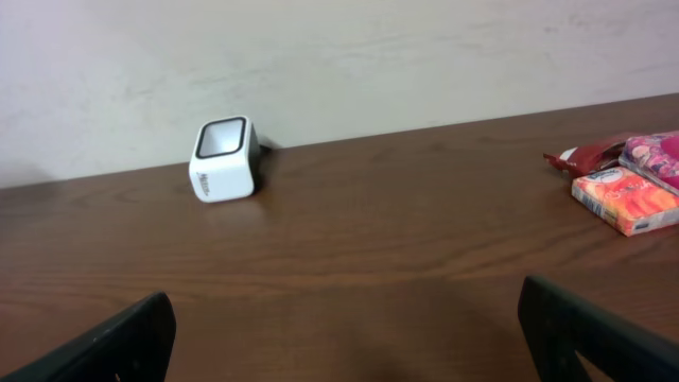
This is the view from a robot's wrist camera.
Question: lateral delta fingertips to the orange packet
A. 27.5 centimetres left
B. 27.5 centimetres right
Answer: B

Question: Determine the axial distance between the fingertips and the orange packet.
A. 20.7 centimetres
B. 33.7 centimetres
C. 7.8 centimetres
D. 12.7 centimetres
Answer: A

